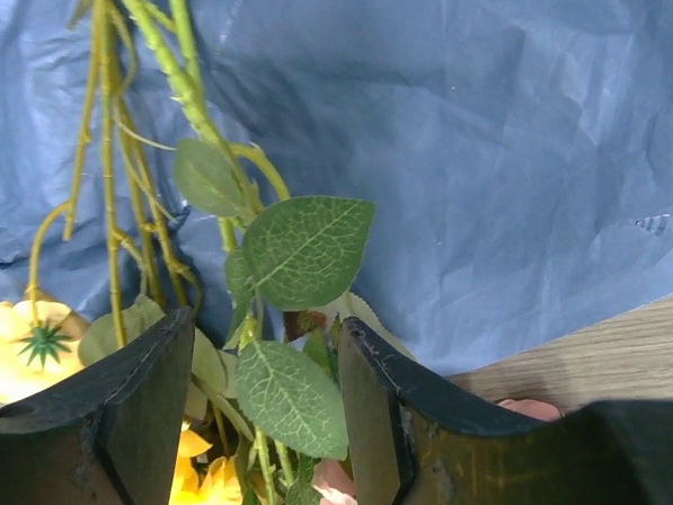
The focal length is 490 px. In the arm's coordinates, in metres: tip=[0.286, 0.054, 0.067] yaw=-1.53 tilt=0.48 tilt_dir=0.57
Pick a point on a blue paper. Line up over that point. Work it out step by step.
Blue paper: pixel (528, 118)
Where the gripper would land: (267, 312)
Error right in the image ≈ 0.069 m
Error up in the image ≈ 0.057 m
Image right, in the arm's axes = (cos(yaw), sin(yaw)) = (cos(-1.53), sin(-1.53)) = (0.041, -0.999)
Image up, in the arm's axes = (-sin(yaw), cos(yaw)) = (0.999, 0.041)
Move = error right * image right + error up * image up = 0.069 * (0.041, -0.999) + 0.057 * (0.999, 0.041) = (0.060, -0.067) m
Target = tip + move = (0.286, 0.054) + (0.060, -0.067) = (0.346, -0.013) m
Distance to move = sqrt(0.060^2 + (-0.067)^2) = 0.090 m
Lined up already (within 0.02 m)? 0.090 >= 0.02, so no
